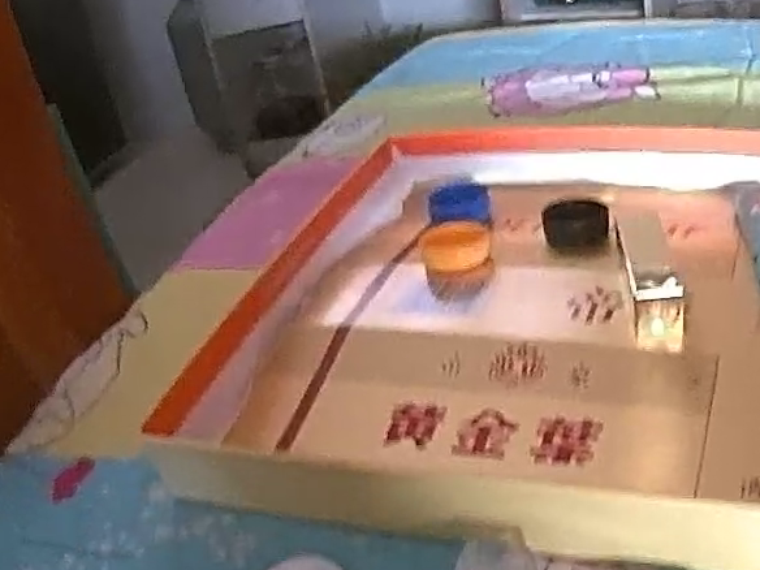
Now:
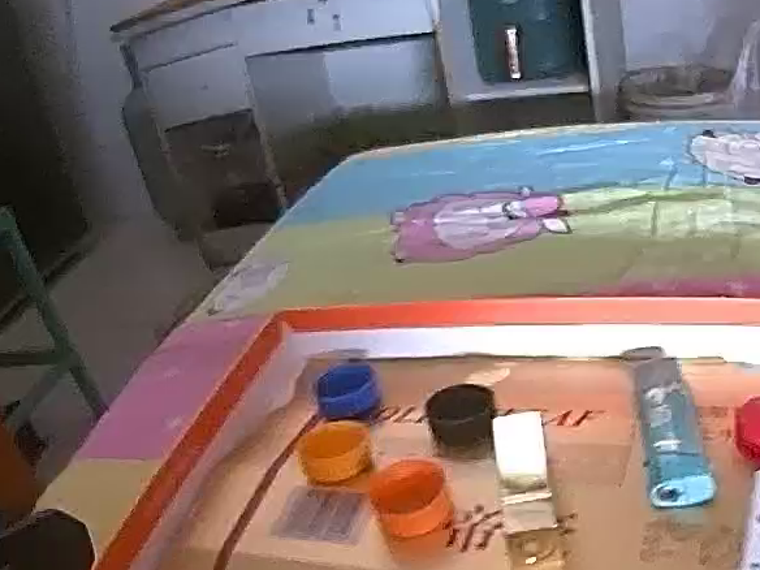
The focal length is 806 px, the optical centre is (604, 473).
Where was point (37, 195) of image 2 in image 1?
[81, 102]
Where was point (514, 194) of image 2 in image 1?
[602, 67]
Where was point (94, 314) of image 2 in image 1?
[135, 217]
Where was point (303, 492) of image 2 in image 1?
[422, 280]
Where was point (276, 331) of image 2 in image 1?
[386, 154]
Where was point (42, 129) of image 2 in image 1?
[84, 41]
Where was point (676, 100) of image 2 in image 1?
hidden
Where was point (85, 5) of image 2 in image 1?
out of view
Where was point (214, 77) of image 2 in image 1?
out of view
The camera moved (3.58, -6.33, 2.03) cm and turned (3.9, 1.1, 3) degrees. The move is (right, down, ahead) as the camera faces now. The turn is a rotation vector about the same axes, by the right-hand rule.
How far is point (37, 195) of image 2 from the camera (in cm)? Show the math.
Same point in image 1: (81, 102)
Lens distortion: too large to triangulate
Estimated depth ≈ 213.6 cm
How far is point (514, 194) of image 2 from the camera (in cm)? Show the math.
Same point in image 1: (602, 67)
Lens distortion: too large to triangulate
Estimated depth ≈ 52.9 cm
